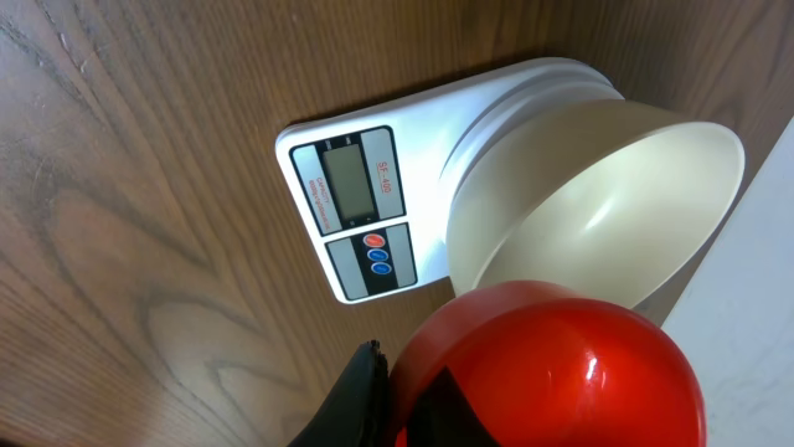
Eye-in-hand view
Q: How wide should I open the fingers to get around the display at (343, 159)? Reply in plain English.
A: The width across the display at (343, 159) works out to 0.02 meters.
